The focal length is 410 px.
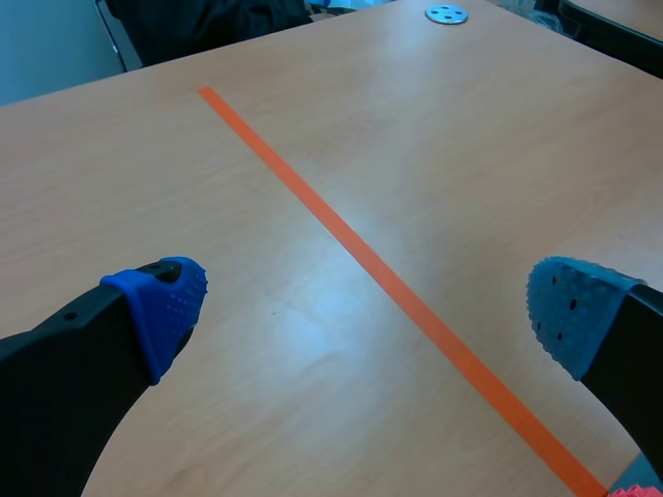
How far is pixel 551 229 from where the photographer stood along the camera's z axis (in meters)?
0.39

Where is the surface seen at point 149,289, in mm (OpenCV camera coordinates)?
(-41, 7, 89)

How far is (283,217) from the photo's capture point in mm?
393

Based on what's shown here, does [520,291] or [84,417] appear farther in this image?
[520,291]

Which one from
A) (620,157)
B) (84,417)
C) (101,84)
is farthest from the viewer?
(101,84)

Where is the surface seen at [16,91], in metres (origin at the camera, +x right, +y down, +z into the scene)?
(-0.681, -0.352, 0.862)

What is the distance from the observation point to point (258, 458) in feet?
0.89

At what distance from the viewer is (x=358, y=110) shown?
49.4 cm

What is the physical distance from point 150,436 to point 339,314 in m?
0.16

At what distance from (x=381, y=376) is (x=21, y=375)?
268 millimetres

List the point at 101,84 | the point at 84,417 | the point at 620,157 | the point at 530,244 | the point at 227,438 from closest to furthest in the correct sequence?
the point at 84,417, the point at 227,438, the point at 530,244, the point at 620,157, the point at 101,84

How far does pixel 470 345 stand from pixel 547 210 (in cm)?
17.8

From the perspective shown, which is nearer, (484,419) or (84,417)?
(84,417)

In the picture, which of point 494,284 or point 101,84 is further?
point 101,84

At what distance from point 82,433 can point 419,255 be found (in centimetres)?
32.4

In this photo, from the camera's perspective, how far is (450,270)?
363 mm

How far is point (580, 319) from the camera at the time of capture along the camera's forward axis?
9.0 cm

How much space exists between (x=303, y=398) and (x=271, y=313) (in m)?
0.07

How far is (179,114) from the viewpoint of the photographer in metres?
0.48

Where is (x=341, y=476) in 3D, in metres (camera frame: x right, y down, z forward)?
(0.004, 0.145, 0.266)

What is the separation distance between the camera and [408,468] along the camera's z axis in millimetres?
270

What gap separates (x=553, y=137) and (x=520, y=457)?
364 millimetres

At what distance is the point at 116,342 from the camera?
0.08m
